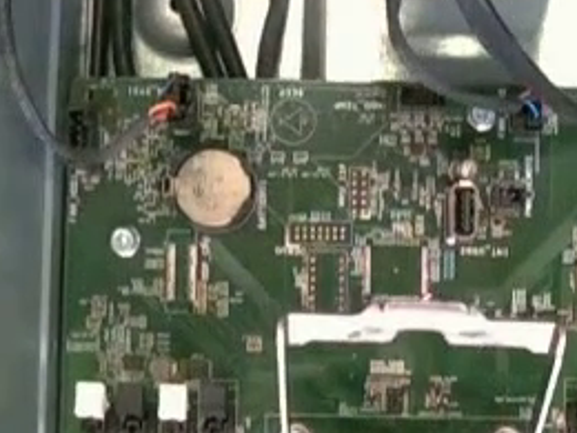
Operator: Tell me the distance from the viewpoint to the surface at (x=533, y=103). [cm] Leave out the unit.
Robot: 21.2
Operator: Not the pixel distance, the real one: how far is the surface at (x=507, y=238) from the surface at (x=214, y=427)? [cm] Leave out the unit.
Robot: 9.1
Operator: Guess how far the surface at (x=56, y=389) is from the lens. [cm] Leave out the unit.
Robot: 23.7
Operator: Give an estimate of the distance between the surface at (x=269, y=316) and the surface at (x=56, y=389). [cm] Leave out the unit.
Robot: 6.0
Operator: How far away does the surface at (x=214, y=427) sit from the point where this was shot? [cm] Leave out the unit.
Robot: 22.2
